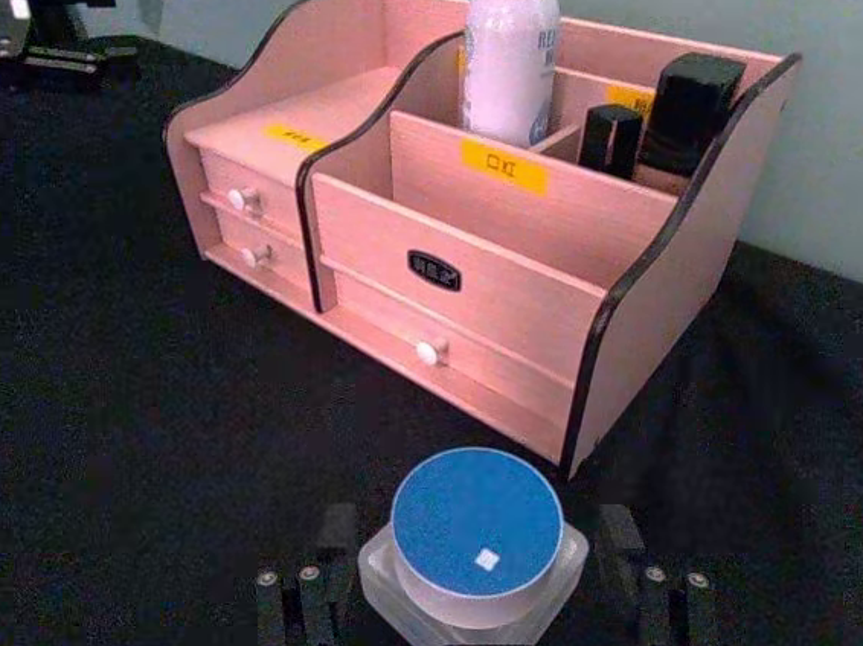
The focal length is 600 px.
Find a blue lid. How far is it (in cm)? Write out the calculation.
Position in the image: (478, 523)
Opposite edges: (392, 522), (563, 522)
Apparent size = 563 - 392 = 171 px
Real size: about 5.2 cm
Distance = focal length * real size / apparent size = 600 * 5.2 / 171 = 18.2 cm
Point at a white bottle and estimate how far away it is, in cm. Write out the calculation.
Position in the image: (516, 12)
Opposite edges: (467, 54), (554, 58)
Apparent size = sqrt((554 - 467)^2 + (58 - 54)^2) = 87 px
Real size: about 4.1 cm
Distance = focal length * real size / apparent size = 600 * 4.1 / 87 = 28.3 cm
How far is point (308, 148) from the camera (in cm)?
33.0
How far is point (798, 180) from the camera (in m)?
0.389
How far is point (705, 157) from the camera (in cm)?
23.5
